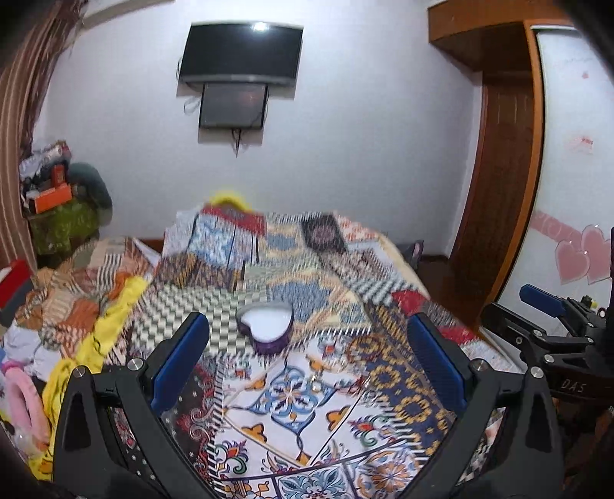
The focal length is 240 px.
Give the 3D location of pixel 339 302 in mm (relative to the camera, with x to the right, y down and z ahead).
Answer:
(58, 103, 429)

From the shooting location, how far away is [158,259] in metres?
0.855

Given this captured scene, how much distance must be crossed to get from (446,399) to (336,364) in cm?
25.1

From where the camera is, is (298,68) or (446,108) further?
(446,108)

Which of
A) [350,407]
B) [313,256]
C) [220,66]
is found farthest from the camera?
[220,66]

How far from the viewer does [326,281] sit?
20.26 inches

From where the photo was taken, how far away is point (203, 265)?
0.577m

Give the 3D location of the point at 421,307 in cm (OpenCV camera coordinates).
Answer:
(24.5, 13.0, 45.8)

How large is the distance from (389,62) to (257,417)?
2.004 metres

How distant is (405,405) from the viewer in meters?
0.206

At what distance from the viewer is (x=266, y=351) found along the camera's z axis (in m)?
0.336

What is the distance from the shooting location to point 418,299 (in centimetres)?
48.5

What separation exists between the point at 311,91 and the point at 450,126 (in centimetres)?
127.1

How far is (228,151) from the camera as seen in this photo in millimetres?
1344

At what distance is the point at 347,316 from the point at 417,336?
1.013 feet

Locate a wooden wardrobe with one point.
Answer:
(506, 154)

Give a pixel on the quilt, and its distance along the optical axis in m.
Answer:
(291, 403), 0.229 m

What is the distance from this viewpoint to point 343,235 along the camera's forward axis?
2.880 ft

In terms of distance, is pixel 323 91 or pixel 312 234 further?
pixel 323 91
